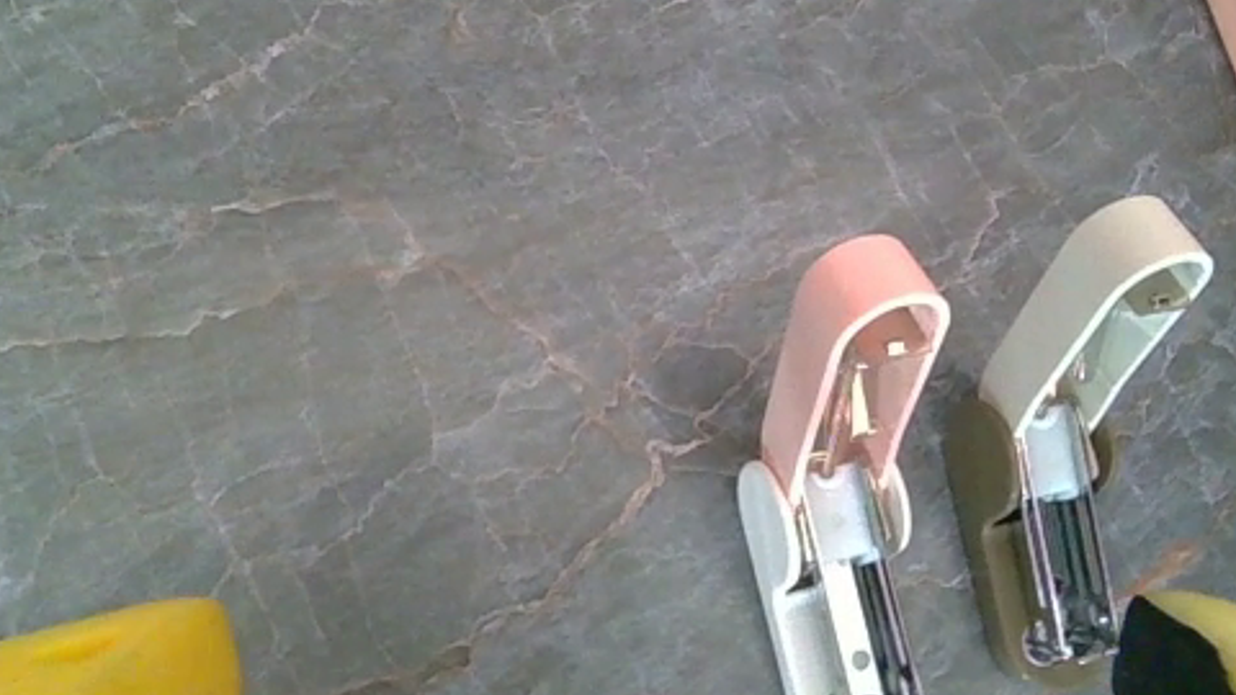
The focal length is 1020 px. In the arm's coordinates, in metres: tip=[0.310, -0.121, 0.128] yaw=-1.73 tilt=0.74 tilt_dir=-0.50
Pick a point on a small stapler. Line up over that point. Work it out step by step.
Small stapler: pixel (822, 500)
Spot straight below the gripper: (509, 581)
Offset right in the picture ≈ 0.059 m
Offset up in the picture ≈ 0.016 m
Picture right, in the arm's axes = (cos(yaw), sin(yaw)) = (cos(-1.73), sin(-1.73)) = (-0.159, -0.987)
Picture up, in the arm's axes = (-sin(yaw), cos(yaw)) = (0.987, -0.159)
Move = offset right × picture right + offset up × picture up = 0.059 × (-0.159, -0.987) + 0.016 × (0.987, -0.159) = (0.006, -0.061) m
New position = tip + move = (0.310, -0.121) + (0.006, -0.061) = (0.316, -0.182) m
Distance to move = √(0.006² + (-0.061)²) = 0.061 m
Lined up before moving (within 0.02 m)? 0.061 ≥ 0.02, so no
